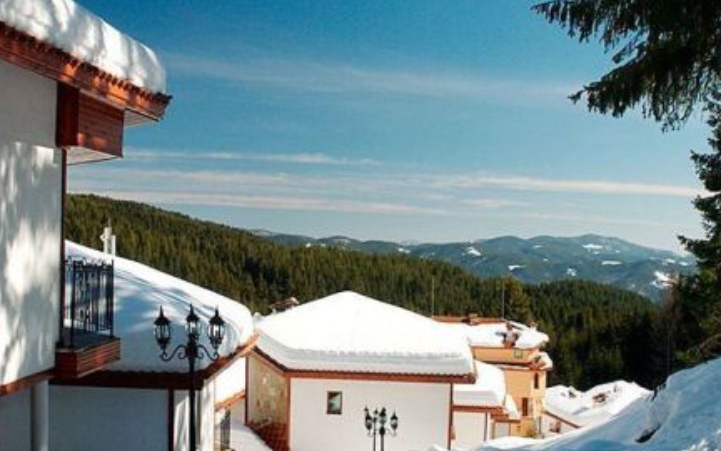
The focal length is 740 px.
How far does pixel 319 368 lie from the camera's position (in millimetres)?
21381

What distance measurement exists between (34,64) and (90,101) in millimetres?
1750

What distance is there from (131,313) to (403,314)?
14077 mm

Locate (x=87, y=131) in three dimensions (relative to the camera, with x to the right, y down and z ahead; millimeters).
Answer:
(-2827, -977, 7469)

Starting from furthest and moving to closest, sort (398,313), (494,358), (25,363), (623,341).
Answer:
(623,341)
(494,358)
(398,313)
(25,363)

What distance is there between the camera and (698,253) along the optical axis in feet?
90.0

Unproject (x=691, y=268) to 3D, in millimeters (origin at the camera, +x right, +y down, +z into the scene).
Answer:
(13625, 1763, 31899)

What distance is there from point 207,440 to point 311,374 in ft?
24.7

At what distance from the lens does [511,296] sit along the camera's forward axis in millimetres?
77056

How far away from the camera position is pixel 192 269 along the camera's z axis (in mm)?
78692

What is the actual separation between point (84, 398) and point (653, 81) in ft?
30.0

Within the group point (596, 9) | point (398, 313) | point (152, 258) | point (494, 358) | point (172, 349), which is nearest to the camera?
point (596, 9)

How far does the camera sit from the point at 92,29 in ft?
22.0

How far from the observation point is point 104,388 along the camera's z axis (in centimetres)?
1132

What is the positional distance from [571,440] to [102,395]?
8.57 metres

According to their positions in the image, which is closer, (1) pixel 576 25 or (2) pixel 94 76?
(2) pixel 94 76

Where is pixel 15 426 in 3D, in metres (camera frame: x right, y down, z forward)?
(-5.58, 3.26, 11.57)

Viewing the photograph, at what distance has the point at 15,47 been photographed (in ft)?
18.1

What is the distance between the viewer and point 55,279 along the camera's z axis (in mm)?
7395

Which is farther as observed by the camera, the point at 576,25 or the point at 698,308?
the point at 698,308

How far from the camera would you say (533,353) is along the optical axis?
1635 inches

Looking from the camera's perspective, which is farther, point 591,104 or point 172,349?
point 172,349

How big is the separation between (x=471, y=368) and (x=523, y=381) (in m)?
20.0
